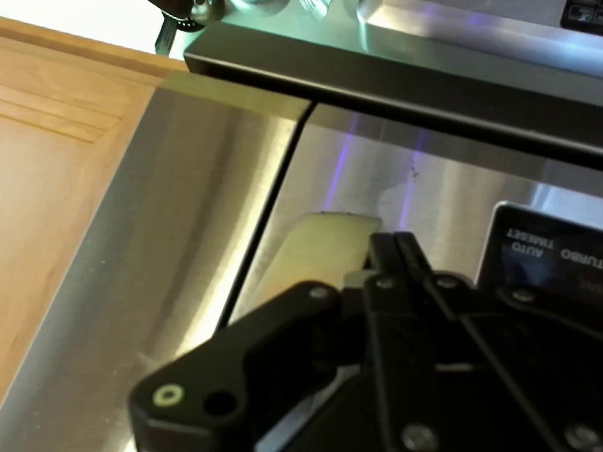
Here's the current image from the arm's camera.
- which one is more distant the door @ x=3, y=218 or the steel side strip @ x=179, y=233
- The door, it's more distant.
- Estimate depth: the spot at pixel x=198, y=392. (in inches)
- I'd estimate 3.5 inches.
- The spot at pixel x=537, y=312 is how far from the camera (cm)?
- 11.4 centimetres or so.
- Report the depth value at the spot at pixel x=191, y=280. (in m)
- Its depth is about 0.187 metres.
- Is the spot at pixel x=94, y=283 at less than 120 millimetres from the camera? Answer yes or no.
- No
